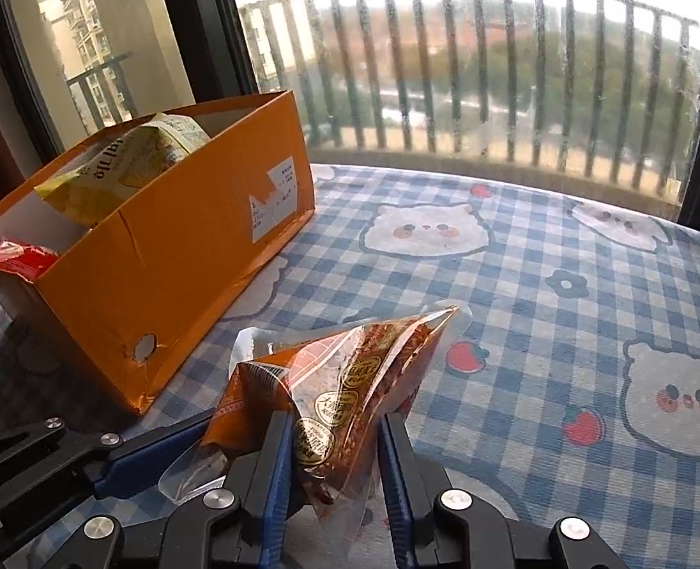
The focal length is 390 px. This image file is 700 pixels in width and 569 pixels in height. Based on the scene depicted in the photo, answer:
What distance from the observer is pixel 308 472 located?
0.331 feet

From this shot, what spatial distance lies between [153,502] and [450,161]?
574 millimetres

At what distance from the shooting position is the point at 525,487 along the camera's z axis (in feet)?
0.492

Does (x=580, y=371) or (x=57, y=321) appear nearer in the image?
(x=57, y=321)

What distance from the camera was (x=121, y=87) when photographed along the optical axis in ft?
6.717

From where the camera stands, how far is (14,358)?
0.269 m

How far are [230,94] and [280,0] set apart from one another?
0.179m

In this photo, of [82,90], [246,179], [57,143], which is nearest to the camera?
[246,179]

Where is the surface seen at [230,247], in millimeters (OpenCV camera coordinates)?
(-79, -25, 254)

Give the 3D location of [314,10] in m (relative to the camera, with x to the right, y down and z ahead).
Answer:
(-0.048, -0.413, 0.484)

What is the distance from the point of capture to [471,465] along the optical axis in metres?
0.163

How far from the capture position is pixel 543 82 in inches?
16.97

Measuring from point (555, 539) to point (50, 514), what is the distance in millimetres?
140

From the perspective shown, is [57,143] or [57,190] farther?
[57,143]

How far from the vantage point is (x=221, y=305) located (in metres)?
0.261

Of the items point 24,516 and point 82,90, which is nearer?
point 24,516

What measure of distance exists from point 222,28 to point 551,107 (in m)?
0.505

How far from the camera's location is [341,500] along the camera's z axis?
102mm

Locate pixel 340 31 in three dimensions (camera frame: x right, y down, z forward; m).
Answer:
(-0.010, -0.377, 0.498)

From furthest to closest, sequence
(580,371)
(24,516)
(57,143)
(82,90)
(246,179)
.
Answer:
(82,90) > (57,143) > (246,179) > (580,371) > (24,516)

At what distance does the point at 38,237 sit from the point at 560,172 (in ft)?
2.224

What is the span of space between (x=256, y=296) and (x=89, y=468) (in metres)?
0.186

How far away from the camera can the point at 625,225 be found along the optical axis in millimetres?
284
